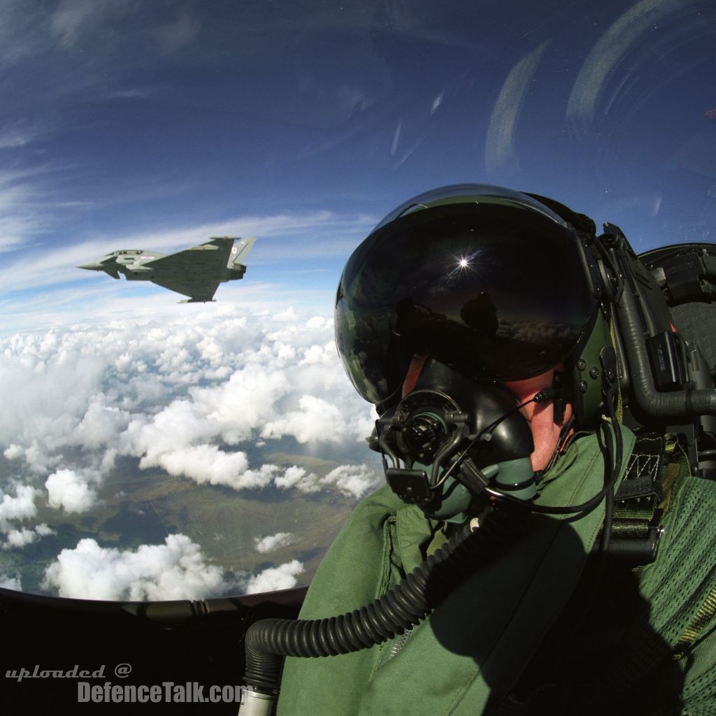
- In three-dimensional space, how far apart are the oxygen mask at (456, 444) and the black hose connector at (386, 605), in inches? Answer in JSON.
- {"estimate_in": 6.9}
- Taking 50 inches as the threshold, is the oxygen mask beyond it from the camera? Answer in JSON.
- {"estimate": false}
- Depth estimate for the flight helmet, please. Answer in inches. Answer in JSON.
- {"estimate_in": 25.3}
- Which is the far one, point (577, 418) or point (712, 570)? Answer in JSON.
- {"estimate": "point (577, 418)"}
- How far does the camera sit from the black hose connector at (386, 605), in inches? Answer in JSON.
- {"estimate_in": 23.9}
